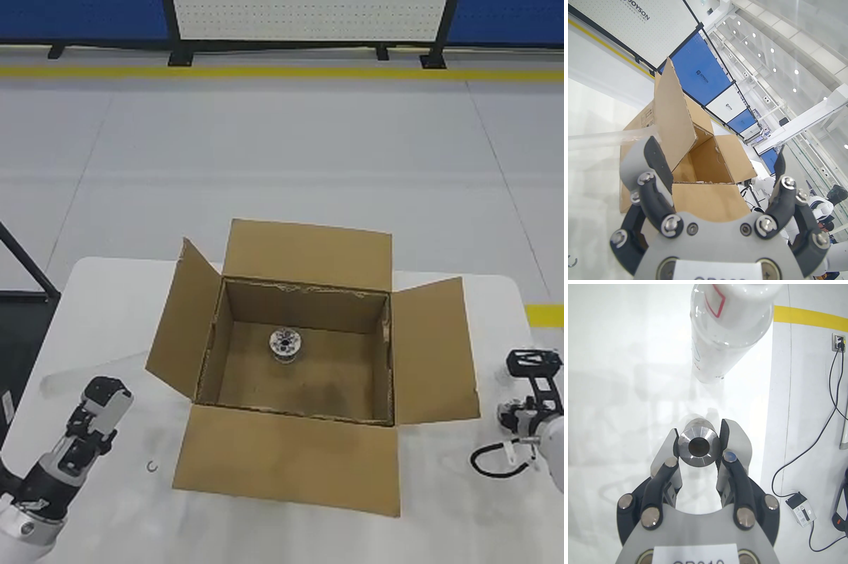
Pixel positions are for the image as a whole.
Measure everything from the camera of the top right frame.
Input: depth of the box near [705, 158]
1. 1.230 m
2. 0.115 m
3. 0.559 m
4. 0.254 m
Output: 3.
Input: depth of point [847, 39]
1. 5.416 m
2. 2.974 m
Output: 2.
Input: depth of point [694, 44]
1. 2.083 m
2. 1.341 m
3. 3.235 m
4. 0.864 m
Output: 1.
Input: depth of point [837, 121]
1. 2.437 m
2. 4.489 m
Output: 2.
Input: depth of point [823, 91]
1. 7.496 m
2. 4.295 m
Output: 2.
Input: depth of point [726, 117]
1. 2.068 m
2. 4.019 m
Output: 2.
